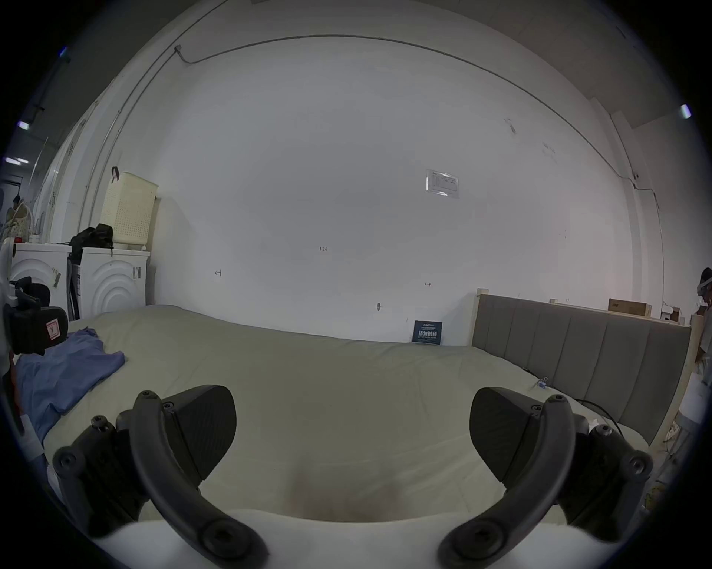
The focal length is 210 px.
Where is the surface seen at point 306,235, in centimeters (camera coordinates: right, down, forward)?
(-26.9, -27.2, 111.0)

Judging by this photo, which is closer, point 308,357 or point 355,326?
point 308,357

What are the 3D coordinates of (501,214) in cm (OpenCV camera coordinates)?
(99.4, -48.0, 116.8)

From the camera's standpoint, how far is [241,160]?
105.6 centimetres

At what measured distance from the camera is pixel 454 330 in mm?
1178

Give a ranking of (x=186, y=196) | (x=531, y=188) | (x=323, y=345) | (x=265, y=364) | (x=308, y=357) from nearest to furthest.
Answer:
(x=265, y=364) → (x=308, y=357) → (x=323, y=345) → (x=186, y=196) → (x=531, y=188)

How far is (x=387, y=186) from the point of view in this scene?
1.122 meters

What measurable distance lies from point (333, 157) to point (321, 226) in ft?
1.446

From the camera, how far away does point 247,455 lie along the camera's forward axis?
25.0 centimetres

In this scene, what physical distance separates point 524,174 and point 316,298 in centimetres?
182.9

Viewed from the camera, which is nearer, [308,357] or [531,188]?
[308,357]

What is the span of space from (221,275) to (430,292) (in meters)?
1.239

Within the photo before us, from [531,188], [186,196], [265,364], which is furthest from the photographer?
[531,188]

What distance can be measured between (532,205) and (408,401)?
1684mm

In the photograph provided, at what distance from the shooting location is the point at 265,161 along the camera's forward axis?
1067mm

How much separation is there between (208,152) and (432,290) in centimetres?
175.9

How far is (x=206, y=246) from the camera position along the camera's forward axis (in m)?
1.077

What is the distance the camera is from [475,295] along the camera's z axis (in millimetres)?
1170

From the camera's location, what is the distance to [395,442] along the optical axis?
34.3 cm

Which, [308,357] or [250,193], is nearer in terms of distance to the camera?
[308,357]

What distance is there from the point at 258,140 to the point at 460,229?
4.581 ft

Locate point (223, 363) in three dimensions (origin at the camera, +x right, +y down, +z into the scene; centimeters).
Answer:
(-42.6, 25.2, 56.0)

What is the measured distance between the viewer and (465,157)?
1.139m
